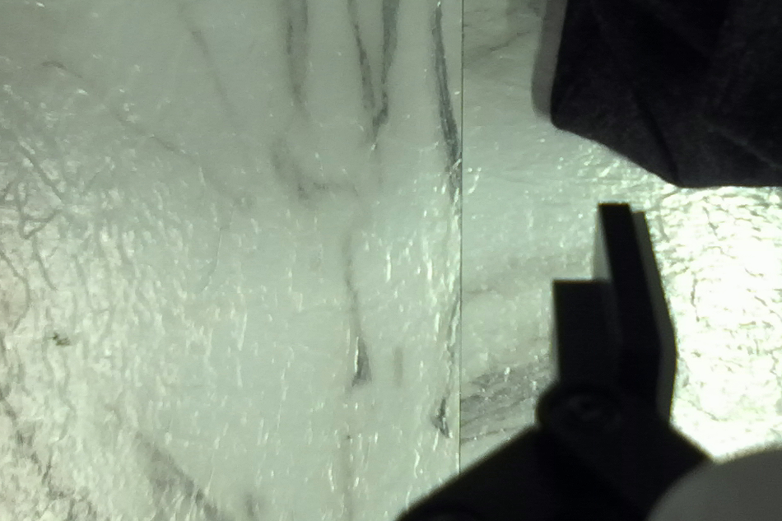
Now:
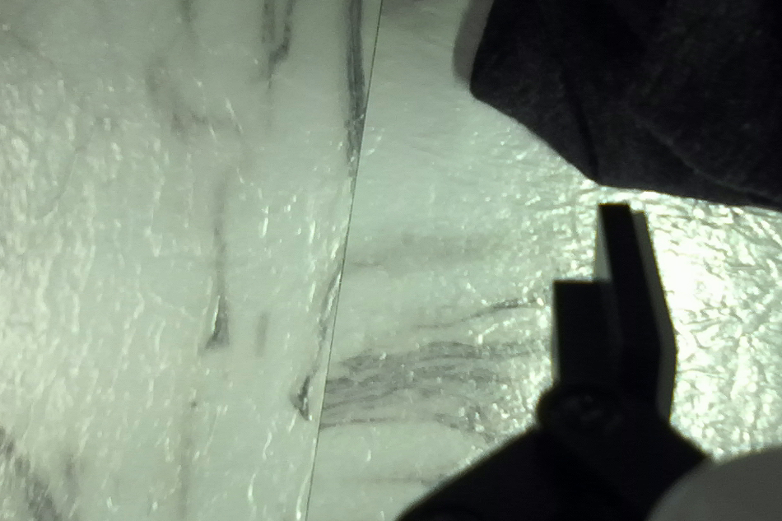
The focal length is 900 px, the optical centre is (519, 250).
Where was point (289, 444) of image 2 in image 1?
[435, 461]
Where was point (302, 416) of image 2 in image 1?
[443, 435]
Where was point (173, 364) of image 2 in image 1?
[326, 404]
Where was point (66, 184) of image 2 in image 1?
[216, 260]
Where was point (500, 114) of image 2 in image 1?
[581, 139]
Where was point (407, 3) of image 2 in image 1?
[485, 54]
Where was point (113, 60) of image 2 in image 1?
[241, 147]
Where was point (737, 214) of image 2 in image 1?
out of view
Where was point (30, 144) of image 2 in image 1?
[183, 230]
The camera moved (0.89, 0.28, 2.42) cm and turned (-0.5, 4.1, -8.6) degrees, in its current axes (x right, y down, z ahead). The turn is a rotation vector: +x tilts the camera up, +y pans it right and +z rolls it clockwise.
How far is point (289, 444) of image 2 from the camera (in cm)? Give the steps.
Same point in image 1: (435, 461)
Lens distortion: small
Corrected for the turn = (435, 461) rotated by (0.5, -4.1, 8.6) degrees = (340, 435)
Shift in x = 340 - 289 = 51 px
Pixels from centre = 340 - 519 = -179 px
Depth = (focal length · move right - pixels from centre · move ahead) / shift = (900 · 0.89 - (-179) · 2.42) / 51 = (801 - (-433.18)) / 51 = 1234.18 / 51 = 24.2 cm
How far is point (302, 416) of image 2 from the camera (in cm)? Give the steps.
Same point in image 1: (443, 435)
Lens distortion: small
Corrected for the turn = (443, 435) rotated by (0.5, -4.1, 8.6) degrees = (351, 410)
Shift in x = 351 - 302 = 49 px
Pixels from centre = 351 - 519 = -168 px
Depth = (focal length · move right - pixels from centre · move ahead) / shift = (900 · 0.89 - (-168) · 2.42) / 49 = (801 - (-406.56)) / 49 = 1207.56 / 49 = 24.6 cm
